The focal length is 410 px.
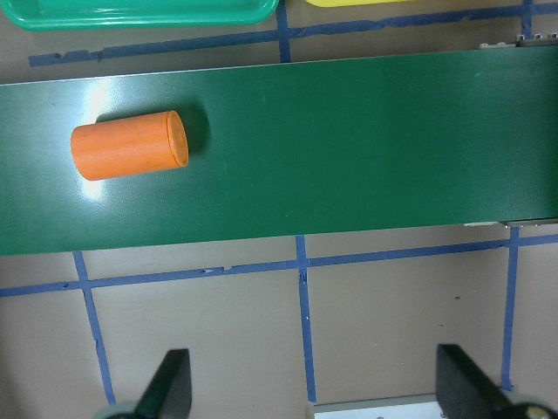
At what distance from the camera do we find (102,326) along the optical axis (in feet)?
1.54

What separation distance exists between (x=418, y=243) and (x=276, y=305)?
17.4 cm

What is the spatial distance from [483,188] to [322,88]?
16.8 cm

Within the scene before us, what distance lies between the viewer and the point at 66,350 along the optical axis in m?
0.48

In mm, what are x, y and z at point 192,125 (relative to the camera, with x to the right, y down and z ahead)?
(-75, -72, 346)

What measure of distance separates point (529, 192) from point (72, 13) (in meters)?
0.45

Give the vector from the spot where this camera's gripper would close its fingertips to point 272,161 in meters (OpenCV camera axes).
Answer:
(-0.019, -0.100, 0.192)

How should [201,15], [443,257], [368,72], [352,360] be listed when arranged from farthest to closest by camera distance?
[352,360] > [443,257] > [201,15] > [368,72]

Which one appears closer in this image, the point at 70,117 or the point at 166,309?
the point at 70,117

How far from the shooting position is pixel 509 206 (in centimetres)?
36.4

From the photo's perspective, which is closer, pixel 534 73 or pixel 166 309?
pixel 534 73

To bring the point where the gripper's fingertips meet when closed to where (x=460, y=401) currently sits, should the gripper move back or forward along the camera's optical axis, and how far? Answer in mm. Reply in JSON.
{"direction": "back", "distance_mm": 35}

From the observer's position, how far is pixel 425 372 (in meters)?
0.49

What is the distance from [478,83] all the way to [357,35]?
123 millimetres

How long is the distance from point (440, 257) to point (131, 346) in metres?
0.37

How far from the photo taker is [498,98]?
0.34 m

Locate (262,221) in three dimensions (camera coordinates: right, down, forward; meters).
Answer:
(-0.016, 0.010, 0.364)

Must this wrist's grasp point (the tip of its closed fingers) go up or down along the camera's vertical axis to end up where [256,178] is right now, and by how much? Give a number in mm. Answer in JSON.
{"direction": "up", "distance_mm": 85}

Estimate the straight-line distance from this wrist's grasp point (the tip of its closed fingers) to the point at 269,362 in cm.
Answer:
35.1

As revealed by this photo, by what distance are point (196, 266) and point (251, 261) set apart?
62 mm

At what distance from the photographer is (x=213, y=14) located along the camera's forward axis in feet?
1.20

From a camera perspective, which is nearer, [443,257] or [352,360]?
[443,257]

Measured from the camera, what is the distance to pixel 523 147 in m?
0.35

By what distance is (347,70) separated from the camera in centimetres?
33.4

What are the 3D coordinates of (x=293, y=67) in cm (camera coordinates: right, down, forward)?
(1.0, -11.7, 33.4)

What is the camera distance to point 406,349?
1.594 feet

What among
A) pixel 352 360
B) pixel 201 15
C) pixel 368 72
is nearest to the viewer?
pixel 368 72
